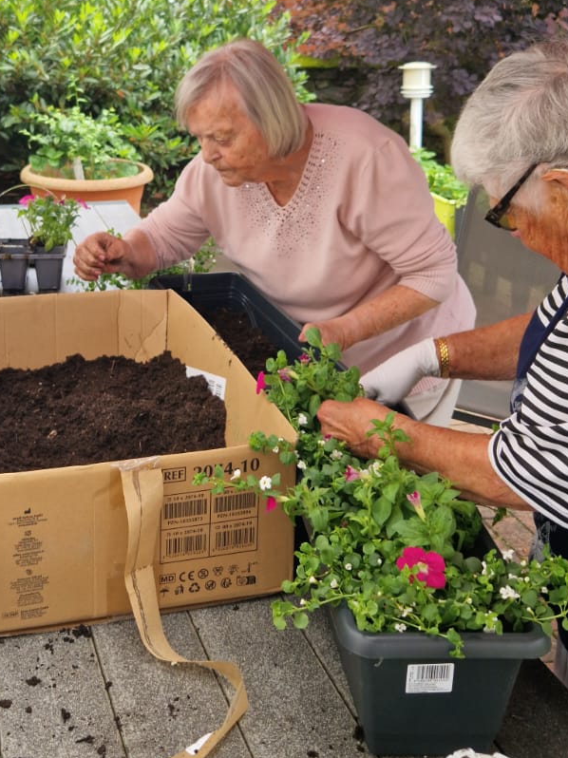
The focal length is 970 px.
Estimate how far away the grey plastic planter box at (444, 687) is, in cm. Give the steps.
Opposite edges: (328, 617), (550, 643)
True span ≈ 29.6 cm
Span in the image = sqrt((550 - 328)^2 + (643 - 617)^2) = 224 px
Distance = focal length * true span / span in the image = 970 * 29.6 / 224 = 128.2 cm
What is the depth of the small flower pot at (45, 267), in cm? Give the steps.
Opposite edges: (47, 250), (47, 293)
True span ≈ 11.9 cm
Span in the image = 293 - 250 = 43 px
Distance = focal length * true span / span in the image = 970 * 11.9 / 43 = 268.4 cm
